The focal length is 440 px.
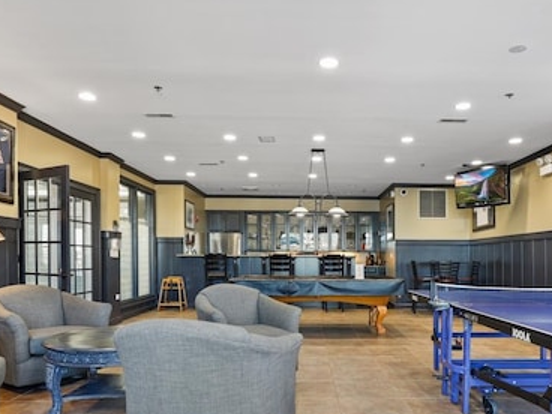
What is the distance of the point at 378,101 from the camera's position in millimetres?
4803

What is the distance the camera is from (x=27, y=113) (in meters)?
5.57

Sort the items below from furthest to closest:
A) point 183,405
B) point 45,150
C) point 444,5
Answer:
point 45,150
point 444,5
point 183,405

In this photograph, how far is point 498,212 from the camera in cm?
825

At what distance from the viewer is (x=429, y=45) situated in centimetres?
355

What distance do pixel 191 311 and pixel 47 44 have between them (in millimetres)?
6398

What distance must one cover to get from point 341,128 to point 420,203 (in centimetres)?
472

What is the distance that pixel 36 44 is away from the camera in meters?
3.77

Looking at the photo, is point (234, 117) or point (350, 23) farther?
point (234, 117)

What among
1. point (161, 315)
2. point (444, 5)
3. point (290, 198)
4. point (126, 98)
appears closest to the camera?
point (444, 5)

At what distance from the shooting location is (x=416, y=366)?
438 centimetres

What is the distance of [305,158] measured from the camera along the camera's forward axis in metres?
7.52

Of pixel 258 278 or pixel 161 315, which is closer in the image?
pixel 258 278

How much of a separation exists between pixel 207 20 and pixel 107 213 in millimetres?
4912

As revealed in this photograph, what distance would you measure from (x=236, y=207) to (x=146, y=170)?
363 centimetres

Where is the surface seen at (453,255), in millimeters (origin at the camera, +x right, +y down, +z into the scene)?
(4036, 1109, 9681)

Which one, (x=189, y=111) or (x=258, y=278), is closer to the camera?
(x=189, y=111)

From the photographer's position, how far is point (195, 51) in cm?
380

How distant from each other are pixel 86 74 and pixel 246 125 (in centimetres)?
197

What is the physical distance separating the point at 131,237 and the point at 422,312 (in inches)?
235

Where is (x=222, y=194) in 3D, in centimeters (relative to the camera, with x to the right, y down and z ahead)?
(-134, -29, 1180)

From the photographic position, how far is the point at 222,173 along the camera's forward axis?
8975mm

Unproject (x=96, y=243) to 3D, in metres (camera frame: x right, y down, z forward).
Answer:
(-2.72, 0.60, 7.10)
